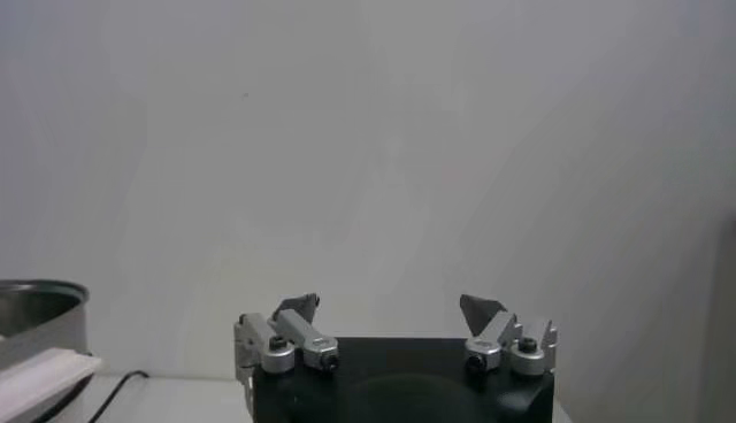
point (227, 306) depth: 62 cm
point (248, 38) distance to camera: 59 cm
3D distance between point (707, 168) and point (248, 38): 70 cm
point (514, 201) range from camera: 57 cm
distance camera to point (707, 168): 53 cm
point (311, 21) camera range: 58 cm
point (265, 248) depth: 61 cm
